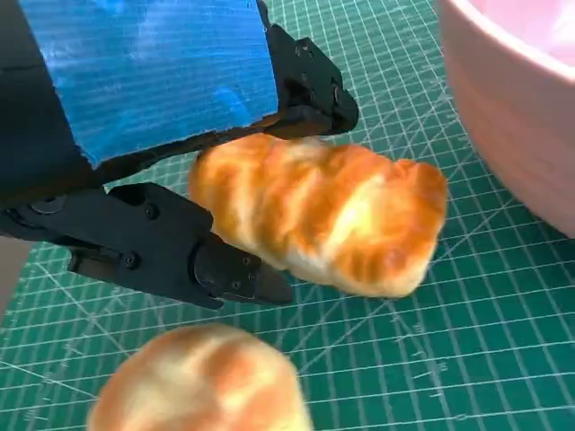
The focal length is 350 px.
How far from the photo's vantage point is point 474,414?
0.12m

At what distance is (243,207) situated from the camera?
140mm

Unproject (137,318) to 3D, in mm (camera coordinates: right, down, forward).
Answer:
(-72, 48, 169)

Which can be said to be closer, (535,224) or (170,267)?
(170,267)

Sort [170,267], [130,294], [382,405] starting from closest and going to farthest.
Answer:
[170,267]
[382,405]
[130,294]

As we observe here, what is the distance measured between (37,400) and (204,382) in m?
0.11

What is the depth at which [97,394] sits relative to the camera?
153 mm

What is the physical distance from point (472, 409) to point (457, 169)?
10.6cm

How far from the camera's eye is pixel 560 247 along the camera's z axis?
0.460 feet

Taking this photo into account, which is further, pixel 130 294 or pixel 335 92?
pixel 130 294

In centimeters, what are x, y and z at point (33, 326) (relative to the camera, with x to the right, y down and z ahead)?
(-13.1, 5.7, 18.1)

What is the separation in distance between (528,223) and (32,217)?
17.2 centimetres

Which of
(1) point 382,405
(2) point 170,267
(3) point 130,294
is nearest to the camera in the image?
(2) point 170,267

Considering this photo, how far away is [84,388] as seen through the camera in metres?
0.16

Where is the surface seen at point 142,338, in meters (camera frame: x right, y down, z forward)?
(-0.067, 0.056, 0.162)

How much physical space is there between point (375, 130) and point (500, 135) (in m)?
0.11

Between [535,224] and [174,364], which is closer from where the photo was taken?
[174,364]

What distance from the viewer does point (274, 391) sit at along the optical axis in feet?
0.34

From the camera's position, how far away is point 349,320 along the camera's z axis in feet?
0.47

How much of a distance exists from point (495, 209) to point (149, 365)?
15.1 centimetres

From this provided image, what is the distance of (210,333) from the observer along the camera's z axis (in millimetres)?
113

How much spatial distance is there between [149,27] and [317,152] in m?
0.09

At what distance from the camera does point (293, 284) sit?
6.28 inches
